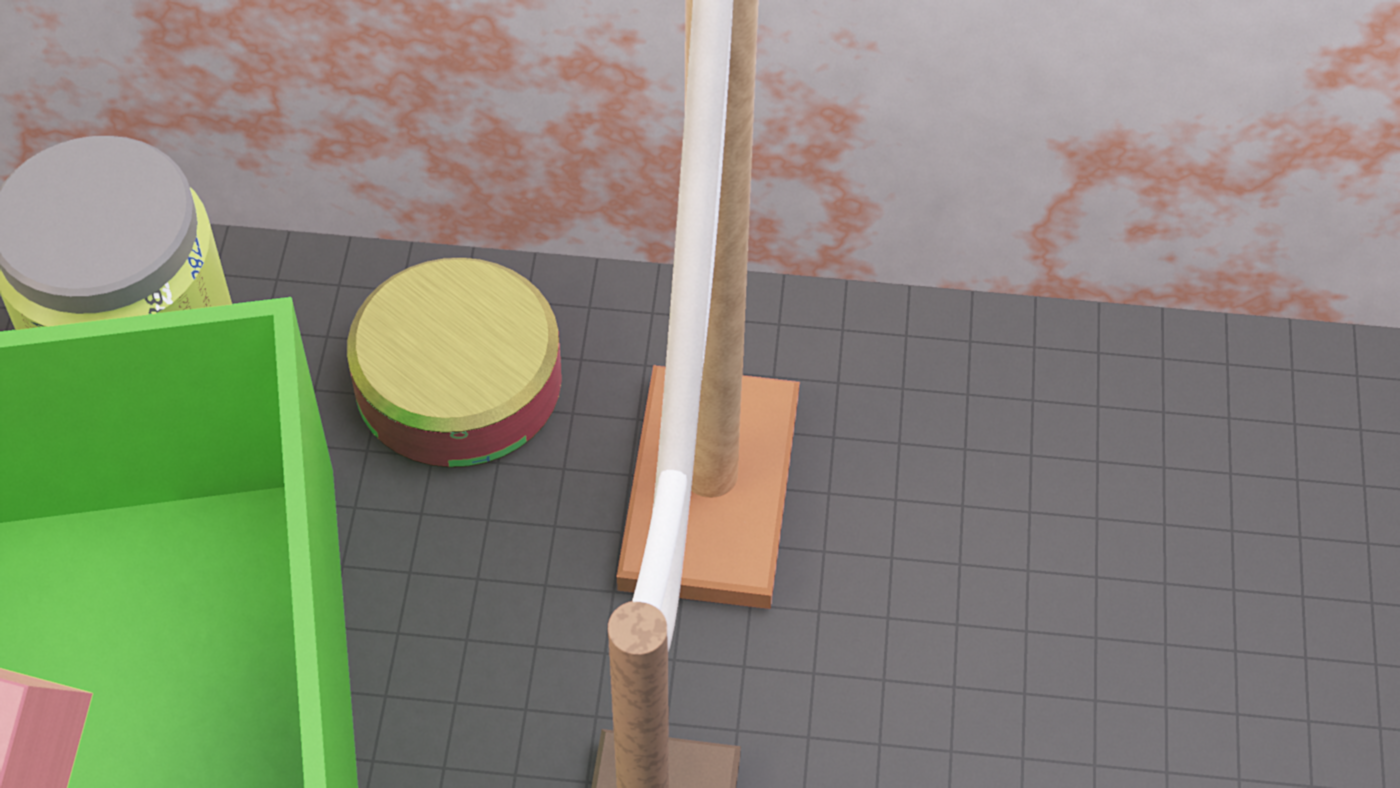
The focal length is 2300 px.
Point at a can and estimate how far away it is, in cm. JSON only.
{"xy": [455, 362], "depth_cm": 91.6}
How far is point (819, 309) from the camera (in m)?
0.975
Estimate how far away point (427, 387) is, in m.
0.910
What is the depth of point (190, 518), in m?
0.913
